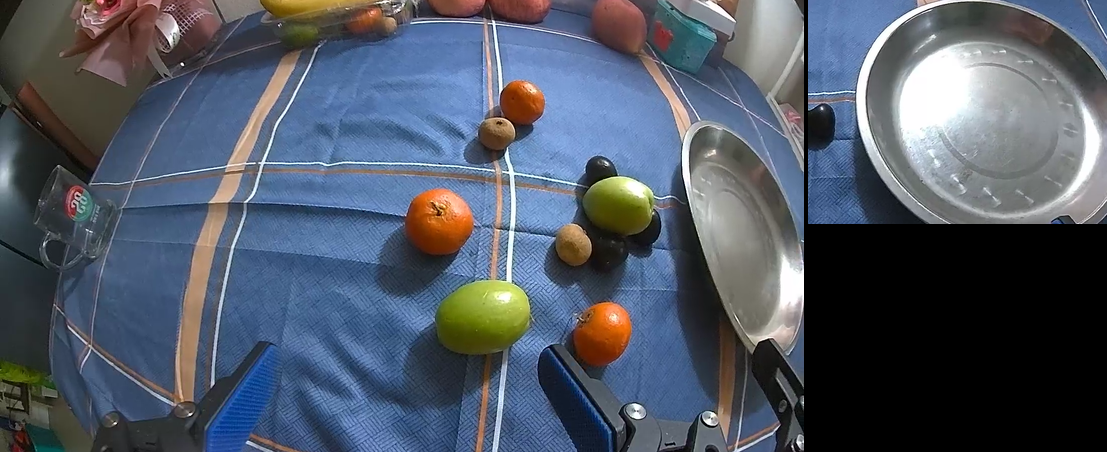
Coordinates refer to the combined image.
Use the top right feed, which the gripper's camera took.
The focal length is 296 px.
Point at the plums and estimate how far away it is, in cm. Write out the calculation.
Location: (818, 121)
Edges: (819, 104), (819, 140)
Size in pixels = 140 - 104 = 36 px
Real size ≈ 2.8 cm
Distance from the camera = focal length · real size / size in pixels = 296 · 2.8 / 36 = 23.0 cm
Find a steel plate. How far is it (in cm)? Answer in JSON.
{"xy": [874, 140], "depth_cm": 19.4}
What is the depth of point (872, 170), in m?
0.215
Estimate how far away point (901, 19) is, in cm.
24.6
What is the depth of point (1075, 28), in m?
0.311
